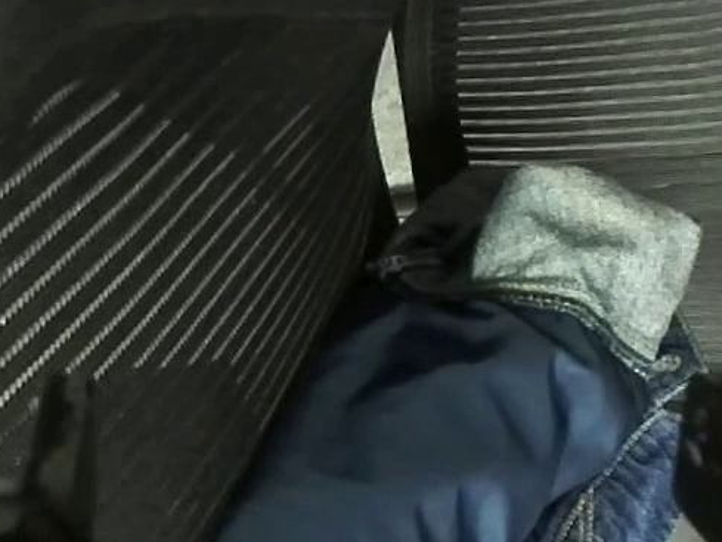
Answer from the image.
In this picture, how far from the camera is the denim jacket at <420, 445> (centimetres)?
39.1
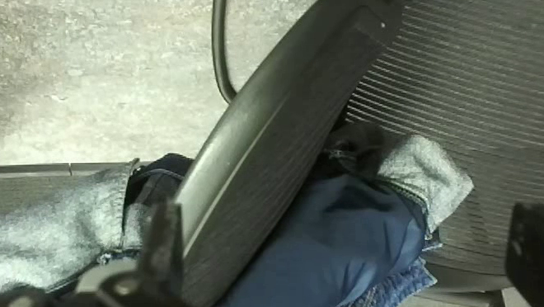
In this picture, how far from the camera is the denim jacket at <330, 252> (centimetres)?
46.9
